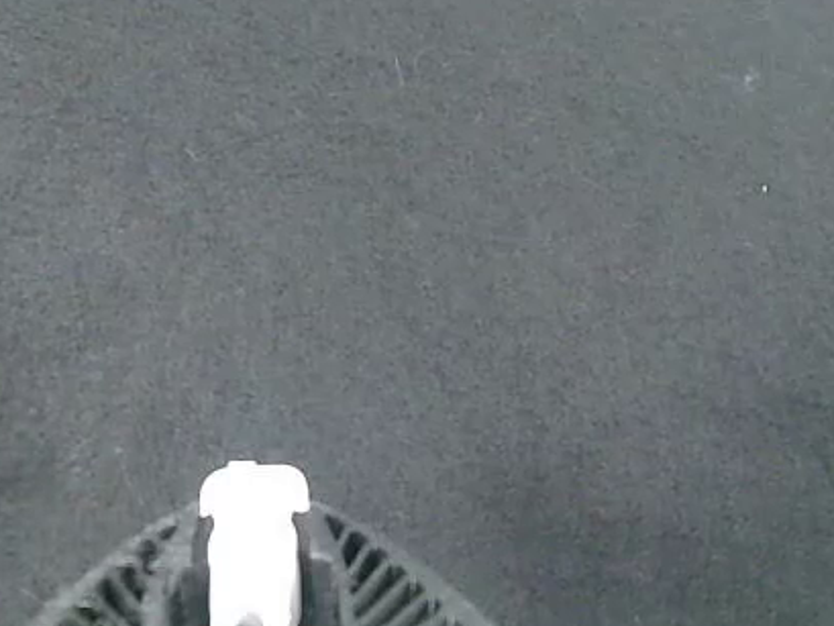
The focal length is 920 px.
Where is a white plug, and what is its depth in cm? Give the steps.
Pixel: (253, 494)
Edge pixels: (211, 574), (298, 574)
Apparent size = 298 - 211 = 87 px
Real size ≈ 1.1 cm
Depth = focal length · real size / apparent size = 920 · 1.1 / 87 = 11.6 cm
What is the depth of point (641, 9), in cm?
26.6
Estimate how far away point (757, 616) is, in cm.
20.9
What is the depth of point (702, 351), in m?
0.231
